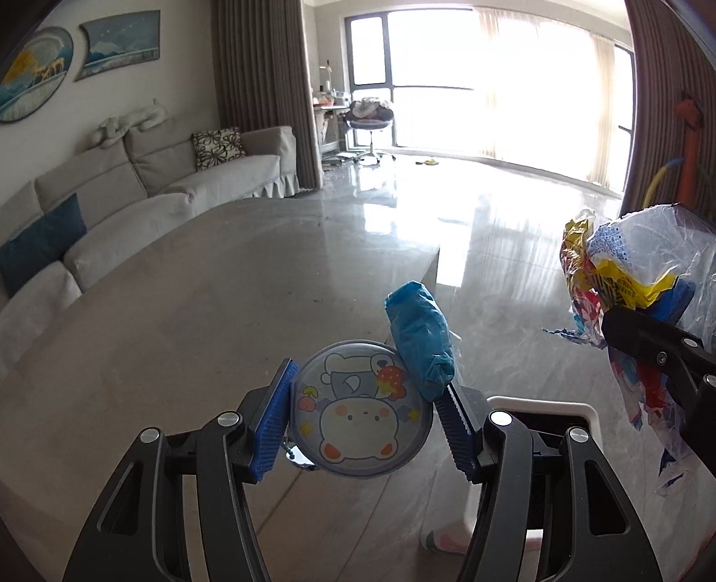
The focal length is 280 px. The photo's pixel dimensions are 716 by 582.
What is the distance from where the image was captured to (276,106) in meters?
1.819

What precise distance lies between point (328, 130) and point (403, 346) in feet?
12.760

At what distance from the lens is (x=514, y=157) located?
9.296 feet

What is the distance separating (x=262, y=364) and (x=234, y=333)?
65 mm

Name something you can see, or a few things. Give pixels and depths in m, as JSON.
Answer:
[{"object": "round cartoon lid", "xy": [361, 424], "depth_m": 0.092}, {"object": "blue wad", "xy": [420, 342], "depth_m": 0.097}, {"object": "counter", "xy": [214, 284], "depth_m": 0.387}]

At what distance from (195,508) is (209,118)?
271.7cm

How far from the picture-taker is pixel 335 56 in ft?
9.276

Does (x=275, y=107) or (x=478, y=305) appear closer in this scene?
(x=478, y=305)

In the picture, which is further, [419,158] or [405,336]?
[419,158]

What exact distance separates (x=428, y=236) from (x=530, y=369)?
21.07 inches

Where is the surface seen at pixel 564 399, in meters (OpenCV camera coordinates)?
(0.558, 0.290, 0.569)

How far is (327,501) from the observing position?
18.5 cm

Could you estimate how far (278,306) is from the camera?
13.19 inches

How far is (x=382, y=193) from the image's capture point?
79.15 inches

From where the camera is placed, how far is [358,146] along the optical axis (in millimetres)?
3640

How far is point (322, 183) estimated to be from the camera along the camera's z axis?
2.181m

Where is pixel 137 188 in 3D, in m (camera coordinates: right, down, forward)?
(-1.431, -0.671, 1.317)

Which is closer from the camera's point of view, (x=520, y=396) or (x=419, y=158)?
(x=520, y=396)
